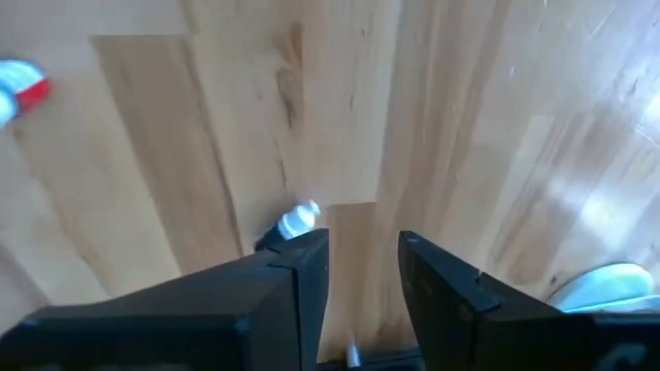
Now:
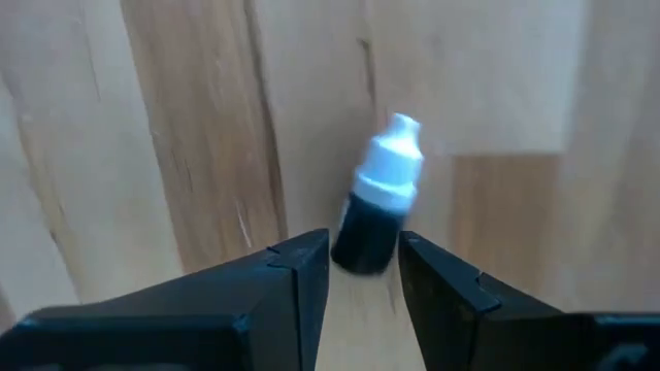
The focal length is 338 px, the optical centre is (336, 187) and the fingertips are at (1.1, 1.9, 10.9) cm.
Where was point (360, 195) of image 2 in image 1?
[285, 236]
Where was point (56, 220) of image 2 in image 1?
[85, 250]
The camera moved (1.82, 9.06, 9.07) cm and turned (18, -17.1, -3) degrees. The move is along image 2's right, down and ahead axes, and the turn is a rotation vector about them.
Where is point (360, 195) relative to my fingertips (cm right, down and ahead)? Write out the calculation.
Match in image 1: (285, 236)
Lens distortion: small
Without the rotation = (285, 236) rotated by (-18, 17.1, 3) degrees = (382, 354)
Parallax in y = 354 - 195 = 159 px
Pixels from centre = 354 - 187 = 167 px
Depth = (focal length * move down - pixels from centre * move ahead) / parallax = (338 * 9.06 - 167 * 9.07) / 159 = (3062.28 - 1514.69) / 159 = 1547.59 / 159 = 9.7 cm
Right of the camera = (x - centre x) * depth / focal length = (360 - 336) * 9.7 / 338 = 0.7 cm
Down from the camera = (y - centre y) * depth / focal length = (195 - 187) * 9.7 / 338 = 0.2 cm
Offset = (right, down, depth) - fingertips = (0.7, 0.2, 9.7) - (1.1, 1.9, 10.9) = (-0.4, -1.7, -1.2) cm
Is that point where the fingertips would close? no
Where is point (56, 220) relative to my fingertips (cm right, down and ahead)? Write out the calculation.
Match in image 1: (85, 250)
Lens distortion: small
Without the rotation = (85, 250) rotated by (-18, 17.1, 3) degrees = (195, 340)
Parallax in x = 195 - 56 = 139 px
Pixels from centre = 195 - 336 = -141 px
Depth = (focal length * move right - pixels from centre * move ahead) / parallax = (338 * 1.82 - (-141) * 9.07) / 139 = (615.16 - (-1278.87)) / 139 = 1894.03 / 139 = 13.6 cm
Right of the camera ≈ -11.4 cm
Down from the camera ≈ 1.3 cm
Offset = (right, down, depth) - fingertips = (-11.4, 1.3, 13.6) - (1.1, 1.9, 10.9) = (-12.5, -0.6, 2.7) cm
Is that point where the fingertips would close? no
